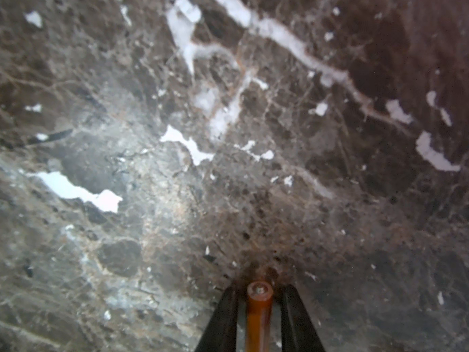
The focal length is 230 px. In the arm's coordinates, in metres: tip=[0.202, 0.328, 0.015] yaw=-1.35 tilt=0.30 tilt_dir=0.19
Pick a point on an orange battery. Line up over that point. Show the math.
Orange battery: pixel (259, 290)
Spot straight below the gripper: (255, 298)
Error right in the picture ≈ 0.002 m
Error up in the picture ≈ 0.005 m
Picture right, in the arm's axes = (cos(yaw), sin(yaw)) = (cos(-1.35), sin(-1.35)) = (0.219, -0.976)
Picture up, in the arm's axes = (-sin(yaw), cos(yaw)) = (0.976, 0.219)
Move = error right × picture right + error up × picture up = 0.002 × (0.219, -0.976) + 0.005 × (0.976, 0.219) = (0.005, -0.001) m
Target = tip + move = (0.202, 0.328) + (0.005, -0.001) = (0.207, 0.327) m
Length of the move = √(0.005² + (-0.001)²) = 0.005 m
Lined up to begin with (within 0.02 m)? 0.005 < 0.02, so yes
